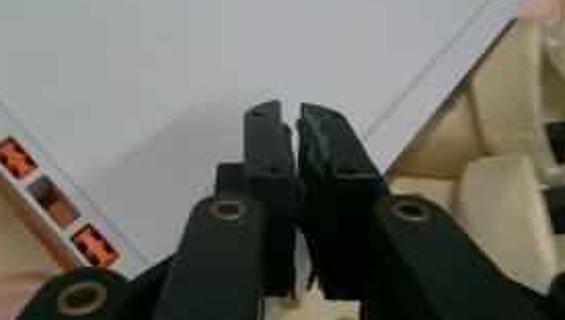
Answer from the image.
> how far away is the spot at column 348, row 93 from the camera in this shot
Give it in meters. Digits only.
0.129
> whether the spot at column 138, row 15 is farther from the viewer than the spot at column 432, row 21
No.
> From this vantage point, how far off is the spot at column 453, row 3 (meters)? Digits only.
0.159
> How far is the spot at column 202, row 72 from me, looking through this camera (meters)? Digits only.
0.118
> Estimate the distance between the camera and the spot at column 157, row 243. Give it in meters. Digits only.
0.097
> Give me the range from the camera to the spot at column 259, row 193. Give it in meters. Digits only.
0.076
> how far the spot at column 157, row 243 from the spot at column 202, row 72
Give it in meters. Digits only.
0.047
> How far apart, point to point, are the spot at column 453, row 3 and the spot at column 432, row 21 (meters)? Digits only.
0.015
